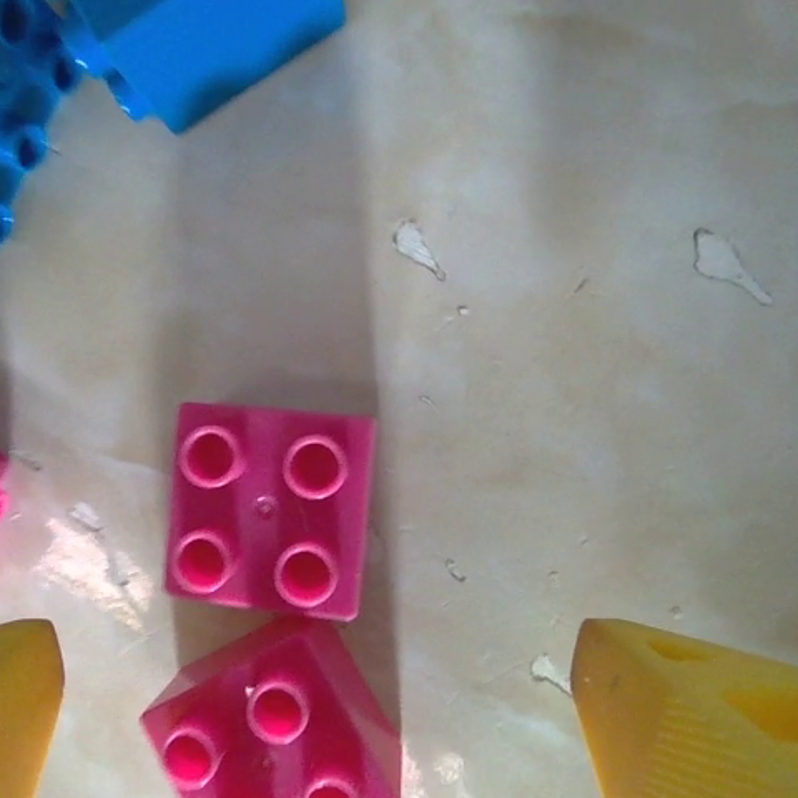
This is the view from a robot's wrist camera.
1. Is there a pink four-stud brick in view? Return a boolean.
True
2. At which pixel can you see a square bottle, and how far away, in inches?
I can't tell, because I don't see any square bottle.
